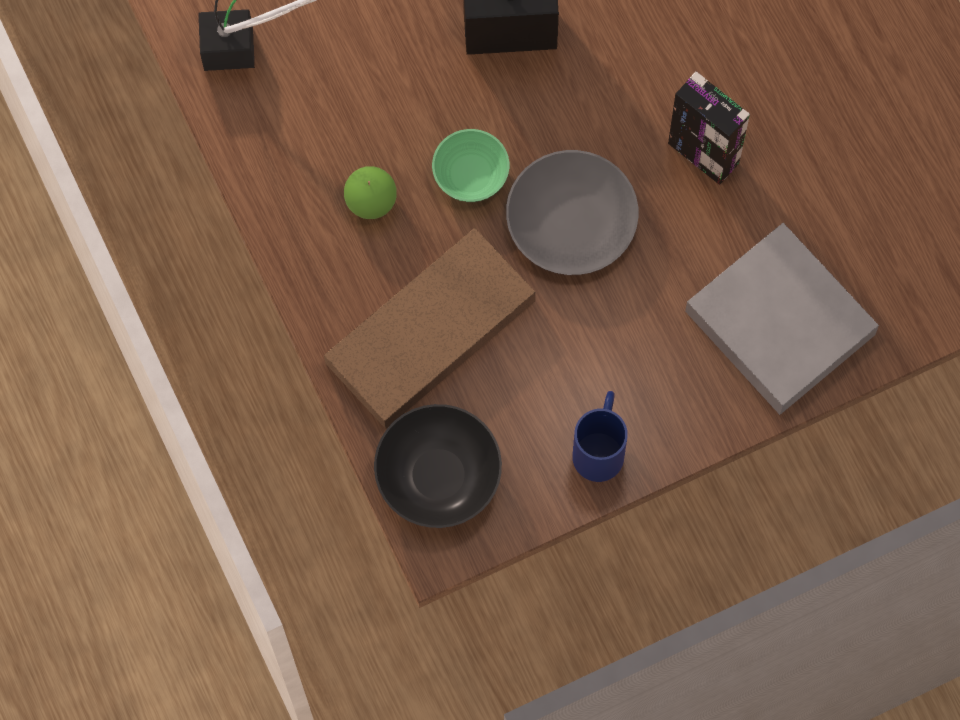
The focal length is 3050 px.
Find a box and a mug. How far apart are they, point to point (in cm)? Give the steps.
Box: pixel (781, 318), depth ≈ 388.7 cm
Mug: pixel (600, 443), depth ≈ 388.1 cm
Difference across the image ≈ 28.0 cm
Depth difference = 388.7 - 388.1 = 0.6 cm
Total distance = sqrt(difference across the image^2 + depth difference^2) = sqrt(28.0^2 + 0.6^2) = 28.0 cm
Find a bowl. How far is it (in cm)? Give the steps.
Position in the image: (437, 466)
Edge pixels: (374, 466), (501, 466)
Apparent size = 501 - 374 = 127 px
Actual size ≈ 16.0 cm
Depth = focal length * actual size / apparent size = 3050 * 16.0 / 127 = 384.3 cm
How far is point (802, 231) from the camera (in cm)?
396.7
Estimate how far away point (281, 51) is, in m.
4.044
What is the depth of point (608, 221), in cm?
396.7
